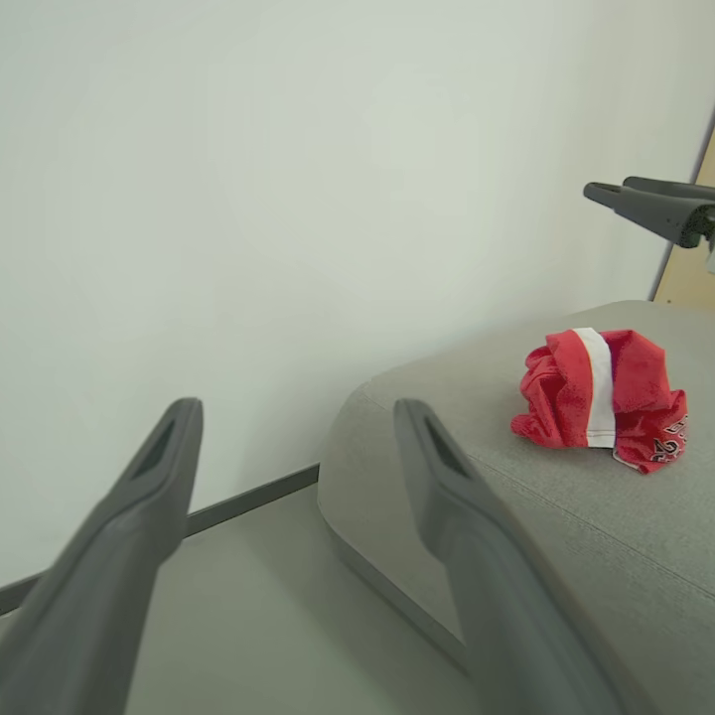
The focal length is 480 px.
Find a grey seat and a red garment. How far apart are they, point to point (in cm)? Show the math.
Grey seat: at (702, 552), depth ≈ 42.3 cm
Red garment: at (606, 403), depth ≈ 49.8 cm
Gap in the image plane ≈ 14.0 cm
Depth gap = 49.8 − 42.3 = 7.5 cm
Total distance = √(gap in the image plane² + depth gap²) = √(14.0² + 7.5²) = 15.9 cm
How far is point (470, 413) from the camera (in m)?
0.61
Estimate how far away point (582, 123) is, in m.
1.10
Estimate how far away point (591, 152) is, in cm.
117.2
